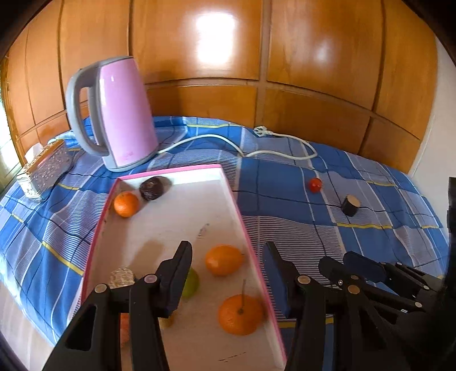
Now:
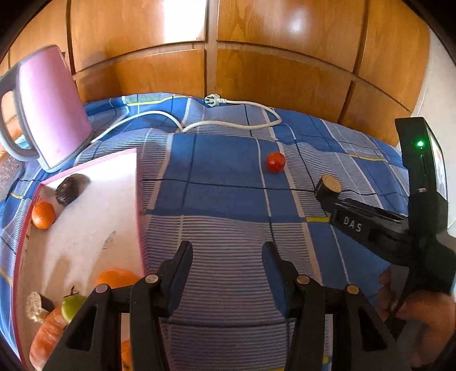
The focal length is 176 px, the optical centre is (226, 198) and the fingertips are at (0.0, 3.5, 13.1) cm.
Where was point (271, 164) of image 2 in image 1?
[312, 186]
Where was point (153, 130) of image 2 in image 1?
[223, 152]
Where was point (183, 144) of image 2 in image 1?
[249, 166]
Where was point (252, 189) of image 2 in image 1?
[301, 203]
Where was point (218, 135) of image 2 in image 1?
[272, 162]
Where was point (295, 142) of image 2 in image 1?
[327, 171]
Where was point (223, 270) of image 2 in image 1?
[290, 250]
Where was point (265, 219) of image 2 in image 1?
[310, 222]
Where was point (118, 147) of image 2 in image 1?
[194, 161]
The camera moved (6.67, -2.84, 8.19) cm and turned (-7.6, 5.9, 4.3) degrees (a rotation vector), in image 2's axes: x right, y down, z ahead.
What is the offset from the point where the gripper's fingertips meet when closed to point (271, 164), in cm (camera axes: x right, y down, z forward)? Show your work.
In image 1: (312, 186)
Lens distortion: too large to triangulate
Depth ~ 22.5 cm
Right of the camera ~ 5.9 cm
Down from the camera ~ -4.5 cm
Offset = (right, down, depth) - fingertips = (5.9, -4.5, 22.5) - (0.0, 3.5, 13.1) = (5.9, -8.0, 9.4) cm
Between the fingers? no
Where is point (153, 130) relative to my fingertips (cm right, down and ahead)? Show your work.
In image 1: (223, 152)
Lens distortion: too large to triangulate
Depth ~ 24.4 cm
Right of the camera ~ -11.5 cm
Down from the camera ~ -10.7 cm
Offset = (right, down, depth) - fingertips = (-11.5, -10.7, 24.4) - (0.0, 3.5, 13.1) = (-11.5, -14.2, 11.3) cm
Between the fingers? no
